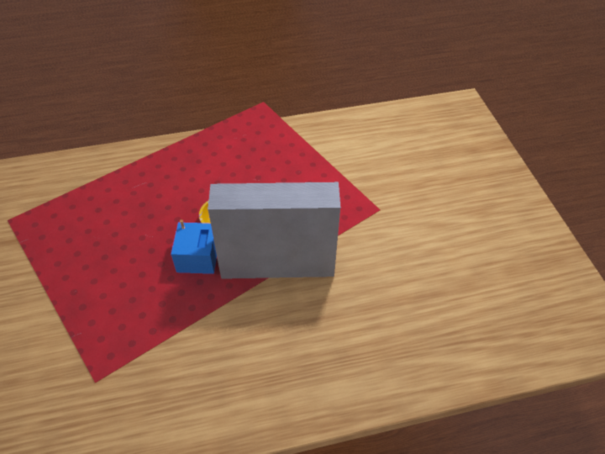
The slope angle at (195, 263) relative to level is 90 deg.
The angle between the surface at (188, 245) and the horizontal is 0 deg.
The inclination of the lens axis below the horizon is 52 deg.
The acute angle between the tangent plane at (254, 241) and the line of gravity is 0 deg.
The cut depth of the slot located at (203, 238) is 1.0 cm.
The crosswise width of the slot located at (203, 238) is 1.6 cm.
